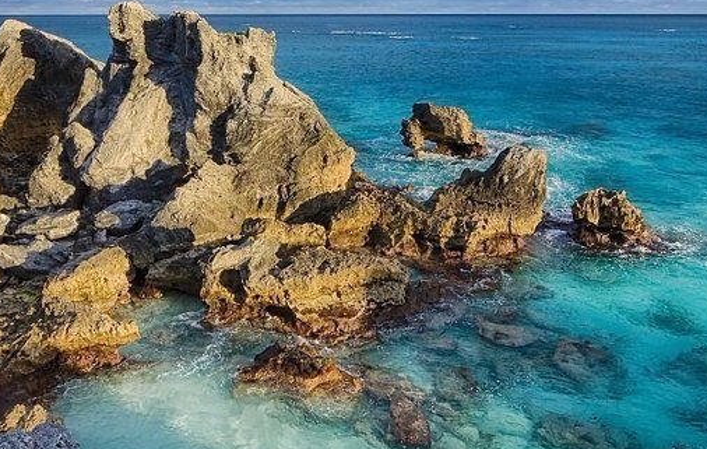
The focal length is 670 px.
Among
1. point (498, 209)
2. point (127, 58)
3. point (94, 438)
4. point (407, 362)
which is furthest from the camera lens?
point (127, 58)

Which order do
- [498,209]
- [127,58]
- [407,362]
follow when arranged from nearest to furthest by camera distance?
[407,362]
[498,209]
[127,58]

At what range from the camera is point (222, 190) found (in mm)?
27261

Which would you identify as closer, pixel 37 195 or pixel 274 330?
pixel 274 330

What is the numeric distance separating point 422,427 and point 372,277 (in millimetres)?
7243

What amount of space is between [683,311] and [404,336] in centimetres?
1087

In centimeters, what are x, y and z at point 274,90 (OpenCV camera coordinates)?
(-379, -642, 3147)

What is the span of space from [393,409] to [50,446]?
30.6 feet

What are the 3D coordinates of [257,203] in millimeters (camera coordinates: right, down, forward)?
(-4105, -914, 28314)

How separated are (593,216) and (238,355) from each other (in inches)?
708

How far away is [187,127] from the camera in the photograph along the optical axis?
104 ft

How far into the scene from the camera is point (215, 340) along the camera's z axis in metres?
21.7

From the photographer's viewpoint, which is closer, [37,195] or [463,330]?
[463,330]

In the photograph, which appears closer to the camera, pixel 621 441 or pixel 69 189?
pixel 621 441

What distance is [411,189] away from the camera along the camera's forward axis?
36350mm

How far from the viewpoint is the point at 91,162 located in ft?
99.1

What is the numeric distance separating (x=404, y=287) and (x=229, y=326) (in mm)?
6422

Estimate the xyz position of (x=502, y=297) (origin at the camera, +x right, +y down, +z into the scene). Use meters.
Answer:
(5.54, 2.69, 25.49)

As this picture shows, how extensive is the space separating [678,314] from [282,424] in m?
15.6

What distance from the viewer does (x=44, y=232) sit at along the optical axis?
2692 cm

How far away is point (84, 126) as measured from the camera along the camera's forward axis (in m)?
33.1

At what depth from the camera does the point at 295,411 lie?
18480mm

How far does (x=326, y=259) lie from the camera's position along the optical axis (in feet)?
77.3
